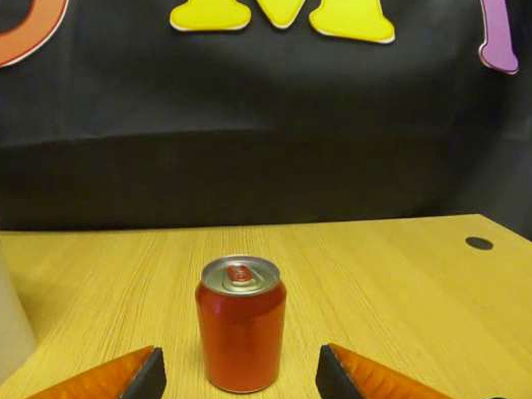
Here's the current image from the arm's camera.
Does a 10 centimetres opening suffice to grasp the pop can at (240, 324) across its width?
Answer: Yes.
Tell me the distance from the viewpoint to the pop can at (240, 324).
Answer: 193 millimetres.
